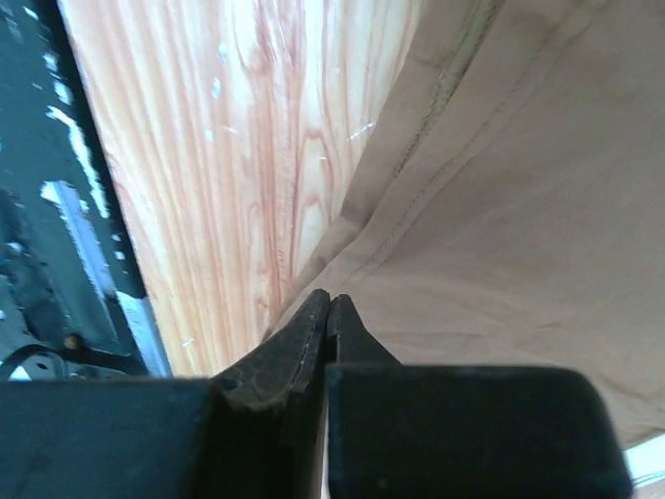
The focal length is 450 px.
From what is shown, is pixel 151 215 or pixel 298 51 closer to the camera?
pixel 298 51

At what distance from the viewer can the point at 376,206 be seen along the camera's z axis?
0.15 metres

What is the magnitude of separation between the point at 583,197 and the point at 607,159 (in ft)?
0.04

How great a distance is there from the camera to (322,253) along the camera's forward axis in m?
0.17

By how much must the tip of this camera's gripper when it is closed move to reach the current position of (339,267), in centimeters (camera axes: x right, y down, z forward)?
(0.3, -1.0, 1.8)

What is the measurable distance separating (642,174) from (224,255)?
14.5 centimetres

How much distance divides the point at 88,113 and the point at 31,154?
3.4 cm

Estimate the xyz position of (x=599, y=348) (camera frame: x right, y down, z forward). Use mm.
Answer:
(105, 39, 170)

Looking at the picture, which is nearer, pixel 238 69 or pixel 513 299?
pixel 238 69

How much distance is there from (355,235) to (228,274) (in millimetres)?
61

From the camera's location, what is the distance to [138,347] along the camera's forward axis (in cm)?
23.8

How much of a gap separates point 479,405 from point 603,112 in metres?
0.11

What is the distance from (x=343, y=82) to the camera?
125mm

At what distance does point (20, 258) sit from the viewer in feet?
0.67

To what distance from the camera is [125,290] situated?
8.16 inches

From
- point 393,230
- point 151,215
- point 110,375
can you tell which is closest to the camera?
point 393,230

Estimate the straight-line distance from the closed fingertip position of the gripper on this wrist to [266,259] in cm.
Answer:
3.8

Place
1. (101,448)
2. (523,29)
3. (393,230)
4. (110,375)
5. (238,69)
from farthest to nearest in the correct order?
(110,375) > (393,230) > (238,69) > (523,29) > (101,448)

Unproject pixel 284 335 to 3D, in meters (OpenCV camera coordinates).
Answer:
(-0.011, 0.020, 0.105)

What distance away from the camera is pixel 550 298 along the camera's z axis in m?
0.16

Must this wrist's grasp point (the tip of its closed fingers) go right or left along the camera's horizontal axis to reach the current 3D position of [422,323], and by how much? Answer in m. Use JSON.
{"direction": "right", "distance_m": 0.038}

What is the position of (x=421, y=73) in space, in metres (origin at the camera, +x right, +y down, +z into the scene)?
(0.024, -0.047, 0.118)

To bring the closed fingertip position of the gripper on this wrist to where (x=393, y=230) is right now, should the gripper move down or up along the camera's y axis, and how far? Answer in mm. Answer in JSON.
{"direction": "up", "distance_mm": 24}

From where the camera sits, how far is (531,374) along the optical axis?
0.03m

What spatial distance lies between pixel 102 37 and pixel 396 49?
0.09 meters

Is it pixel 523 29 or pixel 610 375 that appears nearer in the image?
pixel 523 29

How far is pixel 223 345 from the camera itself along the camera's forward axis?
220 millimetres
